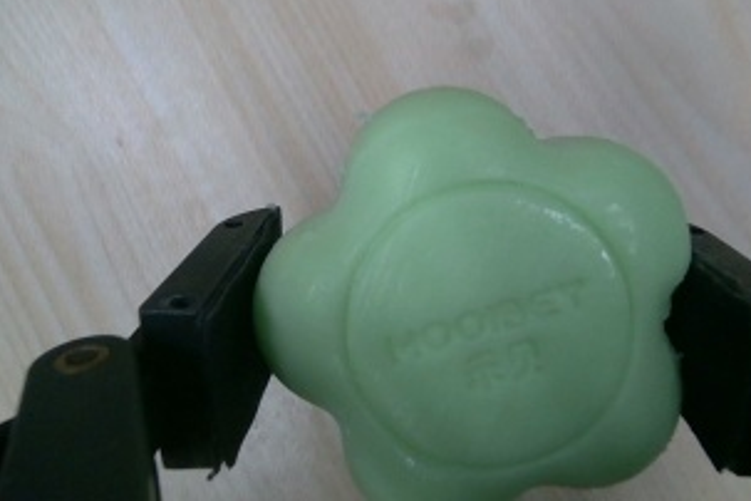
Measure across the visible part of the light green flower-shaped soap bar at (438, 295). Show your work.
Real span ≈ 5.8 cm
Edges: (259, 295), (670, 295)
Apparent span = 670 - 259 = 411 px
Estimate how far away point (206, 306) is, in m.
0.068
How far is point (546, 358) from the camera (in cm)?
6.9
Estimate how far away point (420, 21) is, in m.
0.139
